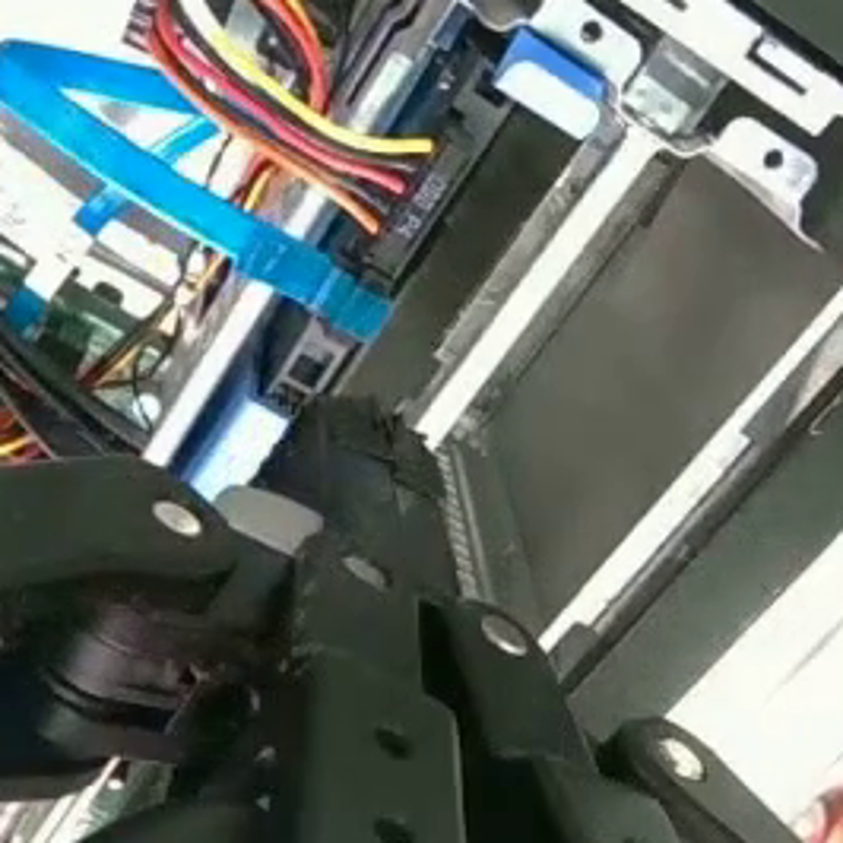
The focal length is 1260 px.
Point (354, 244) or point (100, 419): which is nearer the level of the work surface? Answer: Point (100, 419)
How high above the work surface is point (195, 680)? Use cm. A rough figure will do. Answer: Around 26 cm
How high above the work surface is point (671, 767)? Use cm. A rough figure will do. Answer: Around 27 cm
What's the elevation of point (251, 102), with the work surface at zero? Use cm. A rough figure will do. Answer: Around 15 cm
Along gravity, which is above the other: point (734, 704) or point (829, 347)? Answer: Point (829, 347)
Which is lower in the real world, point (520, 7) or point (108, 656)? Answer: Point (520, 7)
